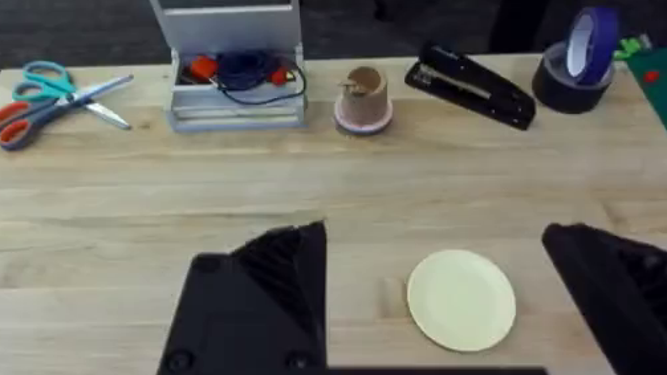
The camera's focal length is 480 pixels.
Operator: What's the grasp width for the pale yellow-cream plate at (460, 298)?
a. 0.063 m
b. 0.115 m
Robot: b. 0.115 m
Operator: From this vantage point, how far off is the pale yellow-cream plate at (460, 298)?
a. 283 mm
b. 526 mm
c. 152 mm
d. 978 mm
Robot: b. 526 mm
